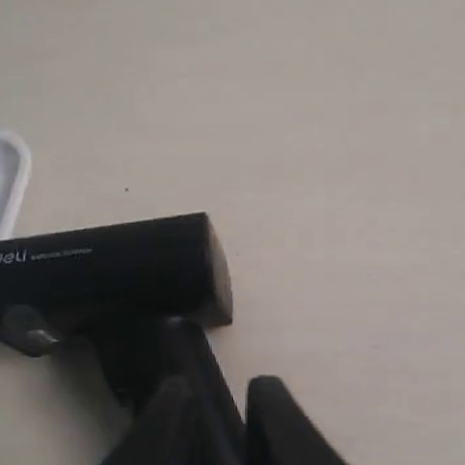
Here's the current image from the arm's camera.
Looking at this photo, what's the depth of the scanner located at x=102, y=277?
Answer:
about 24.4 centimeters
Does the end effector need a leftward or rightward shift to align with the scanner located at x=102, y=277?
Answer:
left
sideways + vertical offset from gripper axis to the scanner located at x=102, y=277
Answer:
left by 4.4 centimeters; down by 2.3 centimeters
